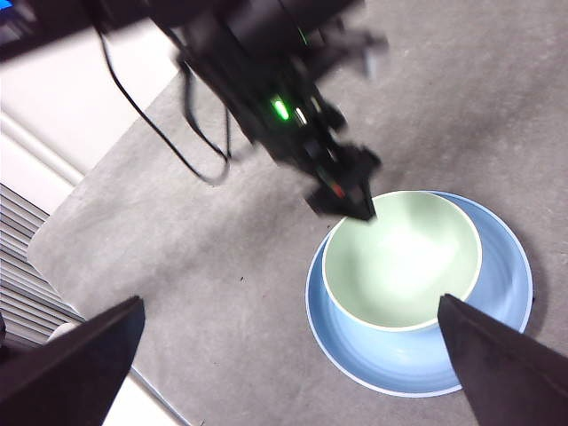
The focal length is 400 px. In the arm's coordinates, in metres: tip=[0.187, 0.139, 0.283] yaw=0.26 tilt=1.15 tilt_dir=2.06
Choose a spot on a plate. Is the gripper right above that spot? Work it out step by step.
Plate: at (511, 294)
Going straight down, the gripper lands: below the picture
Offset right in the picture ≈ 0.080 m
Offset up in the picture ≈ 0.111 m
Picture right, in the arm's axes = (cos(yaw), sin(yaw)) = (cos(0.26), sin(0.26)) = (0.966, 0.257)
Picture up, in the arm's axes = (-sin(yaw), cos(yaw)) = (-0.257, 0.966)
Move = offset right · picture right + offset up · picture up = 0.080 · (0.966, 0.257) + 0.111 · (-0.257, 0.966) = (0.049, 0.128) m
Goal = tip + move = (0.187, 0.139) + (0.049, 0.128) = (0.236, 0.267) m
Distance to move = √(0.049² + 0.128²) = 0.137 m
Lined up (within 0.02 m)? 0.137 ≥ 0.02, so no
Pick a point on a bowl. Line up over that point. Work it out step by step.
Bowl: at (401, 259)
Going straight down, the gripper lands: below the picture
Offset right in the picture ≈ -0.001 m
Offset up in the picture ≈ 0.169 m
Picture right, in the arm's axes = (cos(yaw), sin(yaw)) = (cos(0.26), sin(0.26)) = (0.966, 0.257)
Picture up, in the arm's axes = (-sin(yaw), cos(yaw)) = (-0.257, 0.966)
Move = offset right · picture right + offset up · picture up = -0.001 · (0.966, 0.257) + 0.169 · (-0.257, 0.966) = (-0.044, 0.163) m
Goal = tip + move = (0.187, 0.139) + (-0.044, 0.163) = (0.143, 0.302) m
Distance to move = √((-0.044)² + 0.163²) = 0.169 m
Lined up before moving (within 0.02 m)? 0.169 ≥ 0.02, so no
